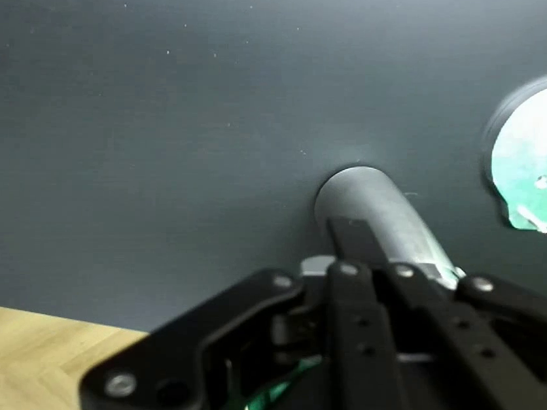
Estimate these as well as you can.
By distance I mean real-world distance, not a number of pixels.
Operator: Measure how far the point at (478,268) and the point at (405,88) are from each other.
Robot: Straight line: 0.249 metres.
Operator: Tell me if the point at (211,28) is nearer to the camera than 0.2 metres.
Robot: Nope.
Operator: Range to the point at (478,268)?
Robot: Its depth is about 0.595 metres.
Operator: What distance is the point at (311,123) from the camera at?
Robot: Its depth is about 0.504 metres.
